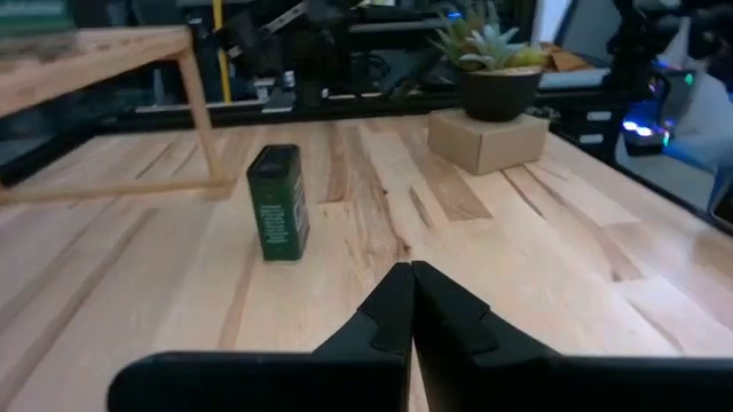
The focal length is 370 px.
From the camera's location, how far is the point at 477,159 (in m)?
0.421

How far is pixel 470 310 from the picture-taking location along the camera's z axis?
7.1cm

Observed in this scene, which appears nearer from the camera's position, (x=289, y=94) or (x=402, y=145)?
(x=402, y=145)

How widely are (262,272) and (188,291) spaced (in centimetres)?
5.7

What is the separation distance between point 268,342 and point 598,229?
28.8 centimetres

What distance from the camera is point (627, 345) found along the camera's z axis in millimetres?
219

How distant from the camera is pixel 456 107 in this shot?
65.3 cm

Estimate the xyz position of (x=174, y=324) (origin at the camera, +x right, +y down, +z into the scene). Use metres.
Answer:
(-0.135, 0.079, 0.254)

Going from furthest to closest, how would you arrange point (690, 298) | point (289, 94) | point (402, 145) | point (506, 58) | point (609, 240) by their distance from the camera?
point (289, 94)
point (402, 145)
point (506, 58)
point (609, 240)
point (690, 298)

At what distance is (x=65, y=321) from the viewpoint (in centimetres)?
26.5

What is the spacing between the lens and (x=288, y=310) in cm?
26.0

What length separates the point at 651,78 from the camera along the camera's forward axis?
2.012 feet

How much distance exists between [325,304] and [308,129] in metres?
0.408

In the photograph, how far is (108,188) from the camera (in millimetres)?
430

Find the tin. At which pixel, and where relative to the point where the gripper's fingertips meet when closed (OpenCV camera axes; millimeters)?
(277, 203), offset (-80, -25, 173)

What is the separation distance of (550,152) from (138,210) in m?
0.493

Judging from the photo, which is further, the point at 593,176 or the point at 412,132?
the point at 412,132

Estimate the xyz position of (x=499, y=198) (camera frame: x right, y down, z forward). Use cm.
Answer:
(13.4, -1.3, 38.2)
